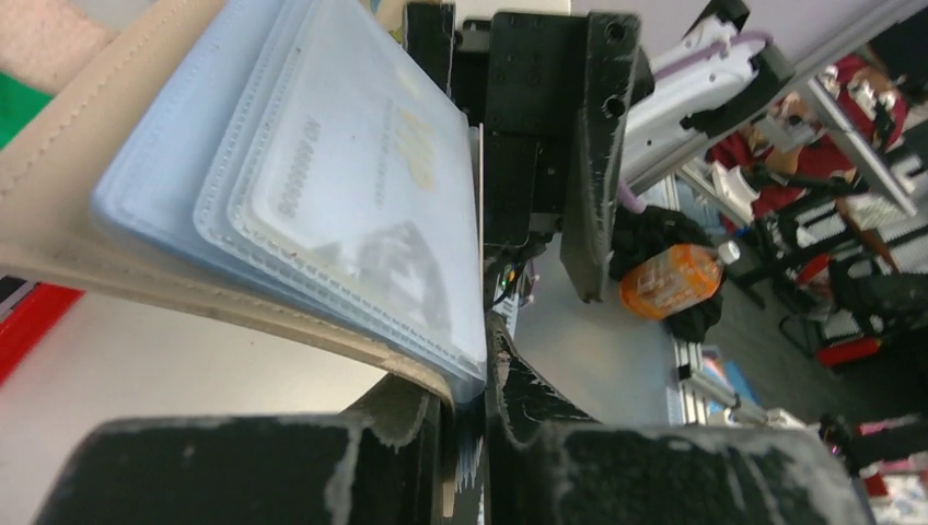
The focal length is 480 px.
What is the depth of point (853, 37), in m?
0.66
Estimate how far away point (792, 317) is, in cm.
376.6
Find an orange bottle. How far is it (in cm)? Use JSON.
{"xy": [674, 279], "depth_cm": 79.4}
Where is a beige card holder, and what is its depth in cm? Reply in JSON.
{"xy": [56, 158], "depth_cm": 7.1}
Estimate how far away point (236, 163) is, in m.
0.08
